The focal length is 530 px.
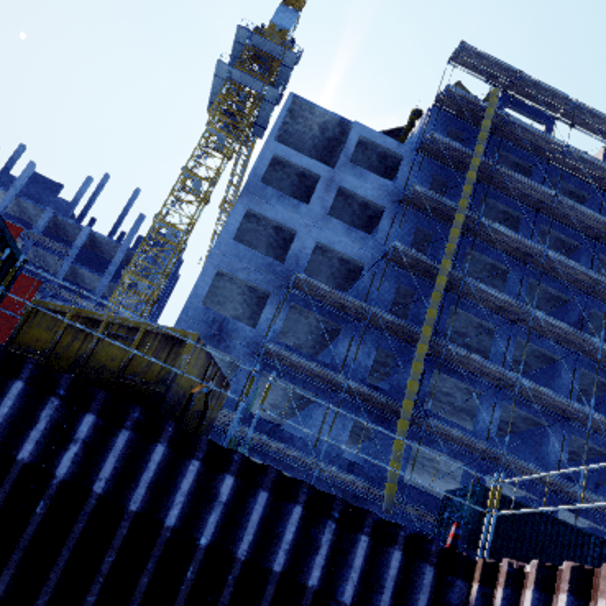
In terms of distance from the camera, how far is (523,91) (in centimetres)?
3763

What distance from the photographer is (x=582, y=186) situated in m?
36.7

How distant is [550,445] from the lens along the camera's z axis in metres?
27.8

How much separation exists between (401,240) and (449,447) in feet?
37.3

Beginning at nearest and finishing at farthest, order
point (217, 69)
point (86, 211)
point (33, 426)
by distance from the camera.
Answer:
1. point (33, 426)
2. point (217, 69)
3. point (86, 211)

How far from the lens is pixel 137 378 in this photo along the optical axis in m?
7.96

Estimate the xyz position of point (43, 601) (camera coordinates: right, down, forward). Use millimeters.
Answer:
(-2980, 3435, 5322)

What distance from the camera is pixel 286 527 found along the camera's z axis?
6610 mm

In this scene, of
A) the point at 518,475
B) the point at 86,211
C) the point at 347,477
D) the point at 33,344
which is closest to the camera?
the point at 33,344

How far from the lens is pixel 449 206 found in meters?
30.5

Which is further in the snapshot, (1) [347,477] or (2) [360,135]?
(2) [360,135]

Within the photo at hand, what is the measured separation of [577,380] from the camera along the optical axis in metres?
30.2

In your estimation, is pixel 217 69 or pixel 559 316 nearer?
pixel 559 316

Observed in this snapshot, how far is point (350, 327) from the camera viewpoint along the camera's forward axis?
2700 centimetres

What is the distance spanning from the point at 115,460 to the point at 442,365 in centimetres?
2352

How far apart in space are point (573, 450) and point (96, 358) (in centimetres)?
3024

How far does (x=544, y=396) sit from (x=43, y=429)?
1039 inches

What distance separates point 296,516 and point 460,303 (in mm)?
24735

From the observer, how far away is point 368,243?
2957cm

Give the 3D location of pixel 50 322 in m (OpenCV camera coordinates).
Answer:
(-4.61, 0.36, 9.05)

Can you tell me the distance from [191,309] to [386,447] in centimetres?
1131

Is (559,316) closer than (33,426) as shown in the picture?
No

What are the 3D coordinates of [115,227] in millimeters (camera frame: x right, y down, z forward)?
(-22030, -8597, 60463)
